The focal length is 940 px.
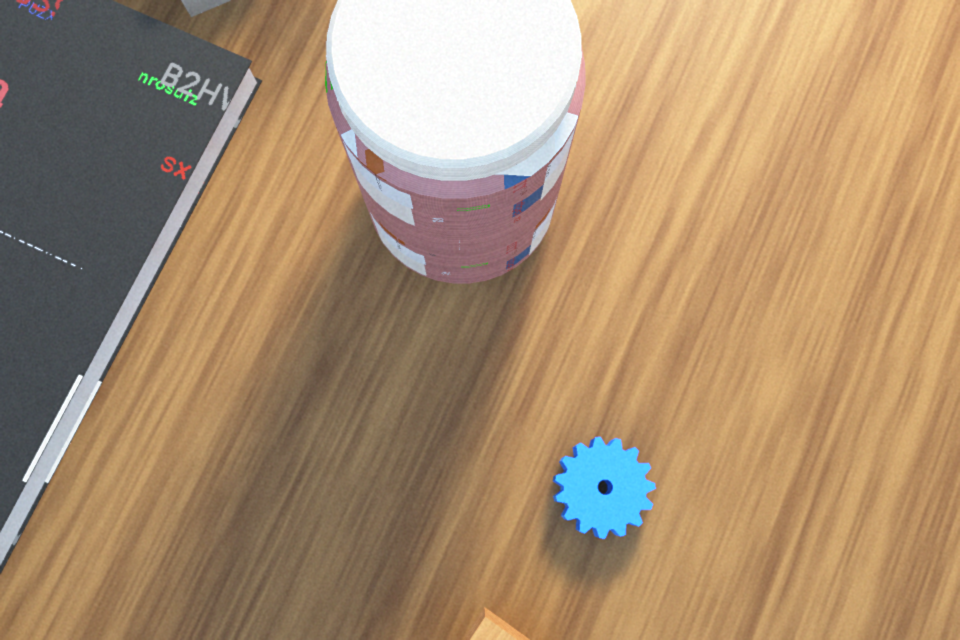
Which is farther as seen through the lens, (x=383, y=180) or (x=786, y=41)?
(x=786, y=41)

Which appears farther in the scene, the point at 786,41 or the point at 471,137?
the point at 786,41

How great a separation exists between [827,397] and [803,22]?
0.170 meters

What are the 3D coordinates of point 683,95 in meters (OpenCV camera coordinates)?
(0.091, -0.100, 0.421)

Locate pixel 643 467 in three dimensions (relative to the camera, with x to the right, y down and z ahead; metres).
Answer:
(0.065, 0.059, 0.375)

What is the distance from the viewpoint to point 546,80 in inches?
10.66

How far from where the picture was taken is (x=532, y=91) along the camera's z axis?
27.0 centimetres

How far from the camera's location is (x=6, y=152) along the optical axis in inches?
15.51

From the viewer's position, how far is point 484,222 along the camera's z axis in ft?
1.028

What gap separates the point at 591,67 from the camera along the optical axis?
42.3 centimetres

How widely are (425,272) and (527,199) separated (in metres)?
0.092

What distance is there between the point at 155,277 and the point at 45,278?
4.3 cm

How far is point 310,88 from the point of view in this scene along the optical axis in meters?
0.421

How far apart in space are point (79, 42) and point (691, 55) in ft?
0.877

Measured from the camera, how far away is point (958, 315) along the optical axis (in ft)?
1.320

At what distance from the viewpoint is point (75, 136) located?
0.395 metres

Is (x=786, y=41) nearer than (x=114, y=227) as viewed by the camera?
No
